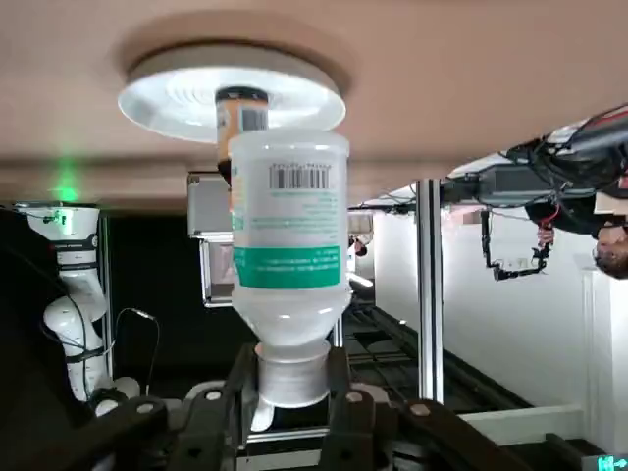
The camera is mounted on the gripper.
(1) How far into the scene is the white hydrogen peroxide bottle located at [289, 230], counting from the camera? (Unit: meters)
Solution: About 0.124 m.
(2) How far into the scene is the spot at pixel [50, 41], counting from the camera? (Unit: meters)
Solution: About 0.233 m.
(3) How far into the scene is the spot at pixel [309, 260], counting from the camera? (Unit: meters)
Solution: About 0.126 m.
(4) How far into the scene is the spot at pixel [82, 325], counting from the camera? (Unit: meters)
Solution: About 1.172 m.
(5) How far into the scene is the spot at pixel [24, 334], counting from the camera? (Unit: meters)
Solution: About 1.167 m.
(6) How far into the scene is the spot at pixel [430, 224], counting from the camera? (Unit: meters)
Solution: About 0.811 m.
